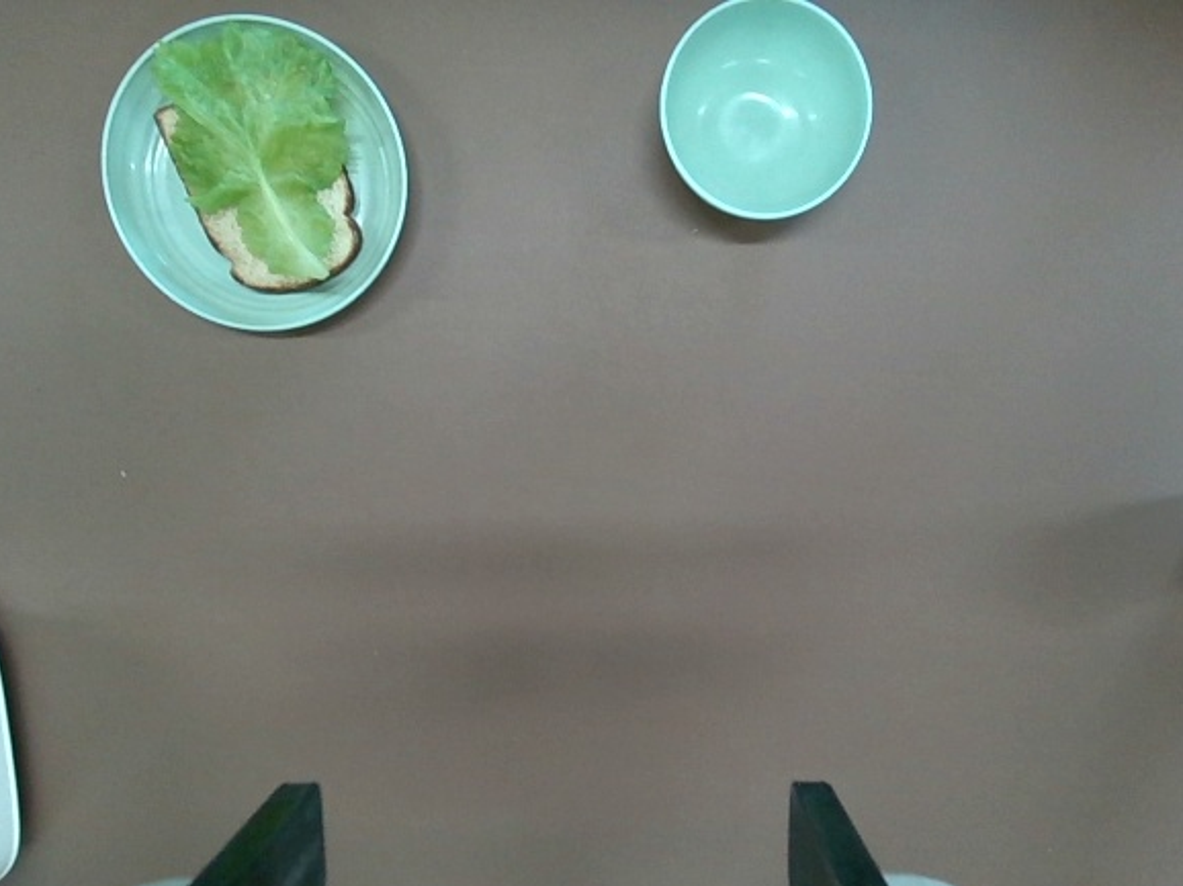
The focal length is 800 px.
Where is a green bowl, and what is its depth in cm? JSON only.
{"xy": [768, 101], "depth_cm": 53.0}
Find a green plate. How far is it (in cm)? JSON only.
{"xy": [158, 226], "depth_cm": 53.5}
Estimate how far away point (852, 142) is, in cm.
51.2
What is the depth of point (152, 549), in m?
0.584
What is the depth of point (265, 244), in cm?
51.9
